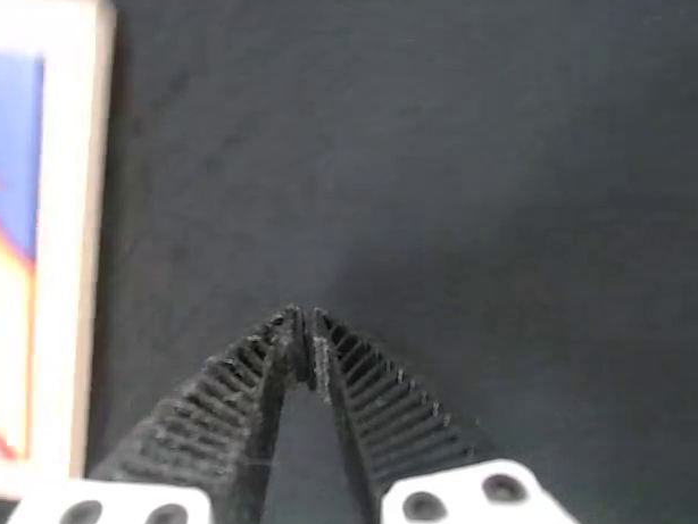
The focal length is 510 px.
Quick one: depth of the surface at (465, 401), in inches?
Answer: 5.6
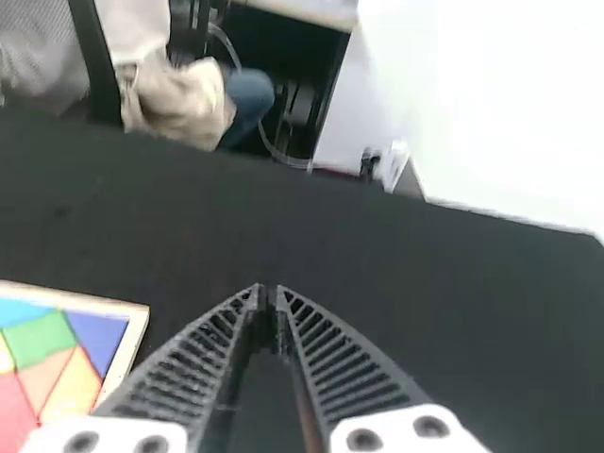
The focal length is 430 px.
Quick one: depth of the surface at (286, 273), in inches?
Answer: 14.4
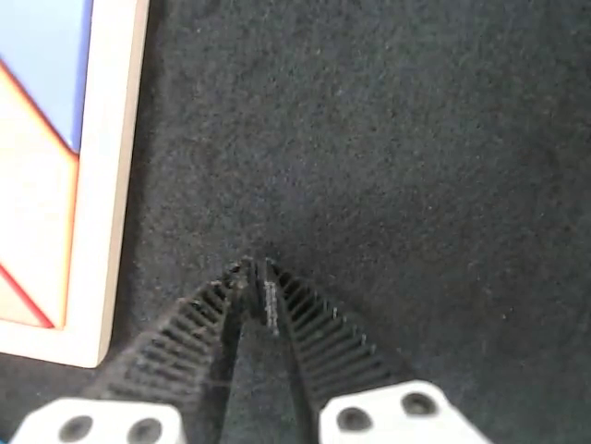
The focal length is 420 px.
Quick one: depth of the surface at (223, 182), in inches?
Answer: 4.8
